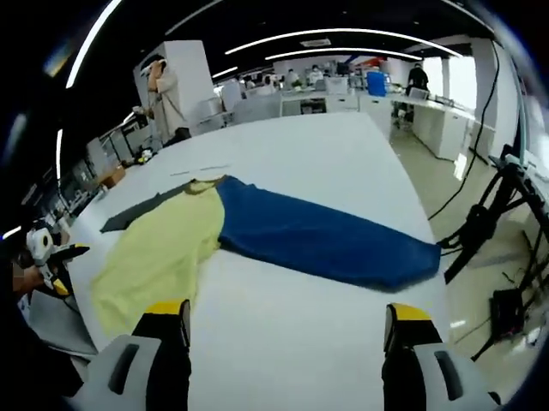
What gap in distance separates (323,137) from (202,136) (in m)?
0.885

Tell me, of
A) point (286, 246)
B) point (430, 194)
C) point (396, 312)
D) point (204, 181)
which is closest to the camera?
point (396, 312)

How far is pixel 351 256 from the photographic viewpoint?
0.211 m

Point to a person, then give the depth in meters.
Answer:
(167, 94), 1.032 meters

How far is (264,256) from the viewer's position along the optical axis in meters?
0.236

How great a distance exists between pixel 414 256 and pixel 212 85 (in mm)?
4215

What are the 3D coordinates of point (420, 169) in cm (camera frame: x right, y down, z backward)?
(160.4, -59.0, -162.5)

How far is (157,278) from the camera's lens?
0.770 ft

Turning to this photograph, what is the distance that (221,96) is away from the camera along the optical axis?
7.281 feet

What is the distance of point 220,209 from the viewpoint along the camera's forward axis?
0.333 m

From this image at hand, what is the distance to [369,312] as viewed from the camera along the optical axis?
0.513 feet

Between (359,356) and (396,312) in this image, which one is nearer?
(396,312)

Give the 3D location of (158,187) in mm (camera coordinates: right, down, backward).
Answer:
(-450, -114, -538)

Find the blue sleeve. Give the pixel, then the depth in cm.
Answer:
(325, 241), 23.7 cm

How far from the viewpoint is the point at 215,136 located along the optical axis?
0.914 m

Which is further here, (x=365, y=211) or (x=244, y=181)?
(x=244, y=181)

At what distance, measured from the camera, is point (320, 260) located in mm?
216

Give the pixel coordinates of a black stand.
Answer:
[489,223]

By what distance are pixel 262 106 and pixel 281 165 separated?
2.948ft

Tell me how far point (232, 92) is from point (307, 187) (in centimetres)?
268.3
